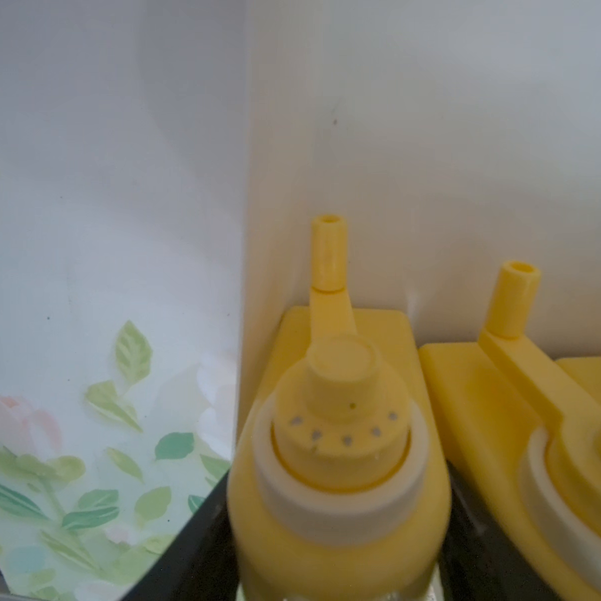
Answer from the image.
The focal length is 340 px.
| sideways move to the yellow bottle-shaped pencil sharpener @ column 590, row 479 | right by 0.044 m |
